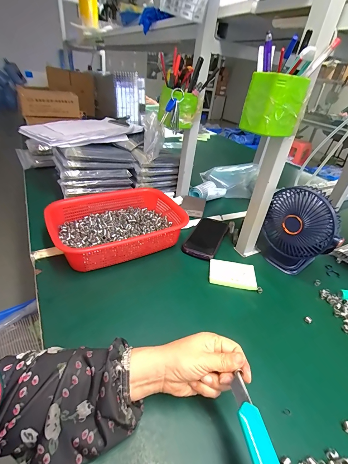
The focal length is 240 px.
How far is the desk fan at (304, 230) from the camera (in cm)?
51.0
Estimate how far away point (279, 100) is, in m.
0.344
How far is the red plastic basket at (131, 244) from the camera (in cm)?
55.3
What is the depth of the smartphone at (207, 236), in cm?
60.0
